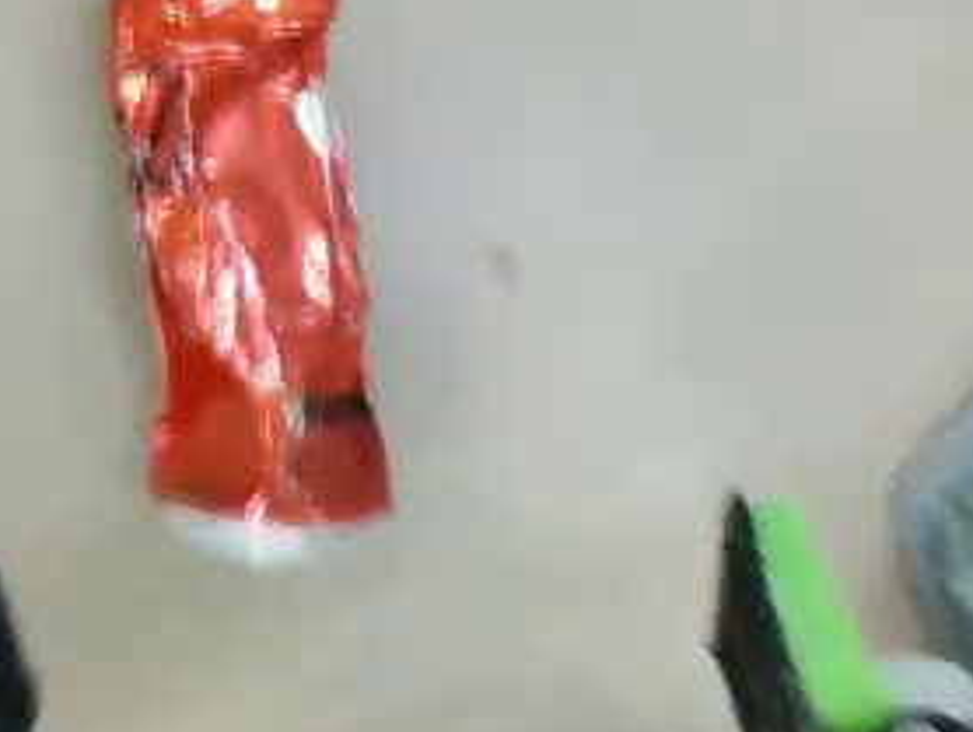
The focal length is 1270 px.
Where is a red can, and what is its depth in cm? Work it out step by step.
Location: (218, 29)
Endpoints: (149, 262), (358, 241)
Size in pixels = √((358 - 149)² + (262 - 241)²) = 210 px
Physical size ≈ 4.2 cm
Depth = focal length × physical size / size in pixels = 1270 × 4.2 / 210 = 25.4 cm
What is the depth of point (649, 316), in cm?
30.1
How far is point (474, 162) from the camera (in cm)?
29.5
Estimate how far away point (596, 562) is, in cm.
30.0
